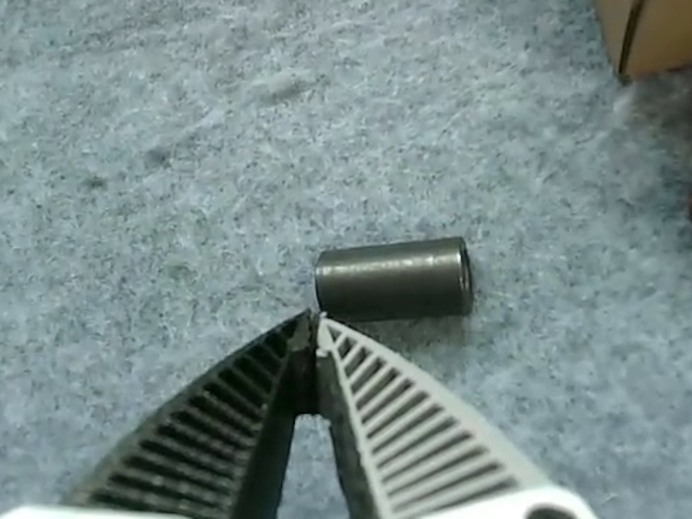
(1) Which is closer to where the photo was taken from, pixel (362,68) or the bare sleeve at pixel (393,277)? Reply in plain English.
Solution: the bare sleeve at pixel (393,277)
(2) If you measured from the camera, would pixel (481,453) or pixel (155,190) be closer? Reply in plain English.
Solution: Pixel (481,453) is closest.
(3) Pixel (257,200) or pixel (688,179): which one is farther away from the camera? Reply in plain English.
Solution: It would be pixel (257,200).
(4) Could you estimate how far pixel (468,138) is from the camera? Reply in plain English.
Solution: It's 15.8 centimeters away.
(5) Find the real distance, not the image one, between the bare sleeve at pixel (393,277) and pixel (481,453). Reply in plain English.
Solution: roughly 5.6 centimeters
